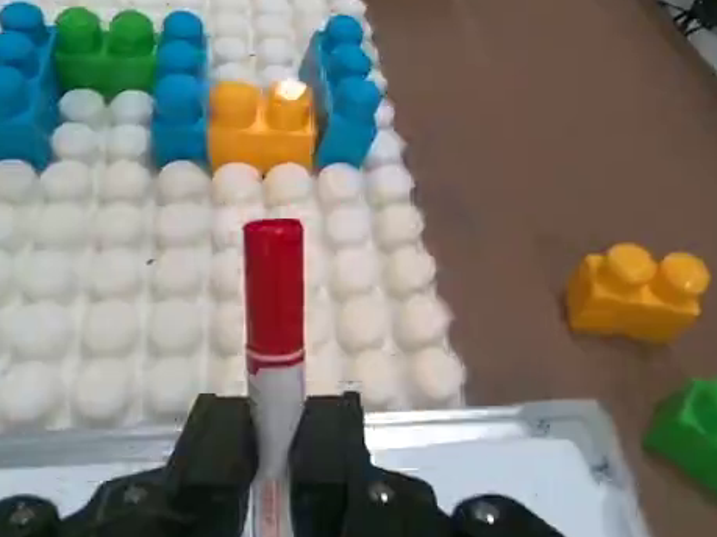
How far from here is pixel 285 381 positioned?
5.05 inches

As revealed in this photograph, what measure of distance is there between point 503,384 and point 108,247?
0.228m

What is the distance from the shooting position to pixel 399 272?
0.331m

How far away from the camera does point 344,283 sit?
1.059ft

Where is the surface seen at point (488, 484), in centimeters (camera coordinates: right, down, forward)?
(5.9, 9.8, 28.5)

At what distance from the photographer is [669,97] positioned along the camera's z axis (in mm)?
547

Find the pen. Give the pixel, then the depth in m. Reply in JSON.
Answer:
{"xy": [269, 327], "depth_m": 0.125}

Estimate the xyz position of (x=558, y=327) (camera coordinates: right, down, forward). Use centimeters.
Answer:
(12.0, 3.5, 37.7)

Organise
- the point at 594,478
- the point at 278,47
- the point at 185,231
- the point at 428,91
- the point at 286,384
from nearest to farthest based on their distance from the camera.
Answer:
the point at 286,384
the point at 594,478
the point at 185,231
the point at 278,47
the point at 428,91

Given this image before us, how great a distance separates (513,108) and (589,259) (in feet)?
0.593

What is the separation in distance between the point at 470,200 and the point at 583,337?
0.117 metres

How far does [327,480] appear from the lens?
11.0cm

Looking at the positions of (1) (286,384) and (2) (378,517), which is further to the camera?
(1) (286,384)

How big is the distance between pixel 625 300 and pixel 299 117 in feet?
0.698

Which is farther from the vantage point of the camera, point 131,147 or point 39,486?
point 131,147

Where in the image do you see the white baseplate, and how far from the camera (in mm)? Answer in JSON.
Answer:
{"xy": [174, 309], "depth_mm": 293}

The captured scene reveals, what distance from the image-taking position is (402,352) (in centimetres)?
31.2

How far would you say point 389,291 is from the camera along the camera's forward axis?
1.088ft

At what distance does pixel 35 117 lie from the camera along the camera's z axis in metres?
0.317
